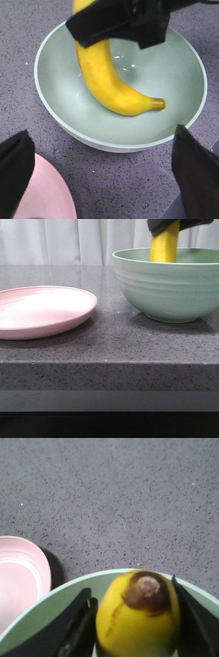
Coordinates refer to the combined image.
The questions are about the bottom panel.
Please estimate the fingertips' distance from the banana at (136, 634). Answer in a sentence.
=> Distance from the claw tips to the banana at (136, 634) is estimated at 3.7 cm.
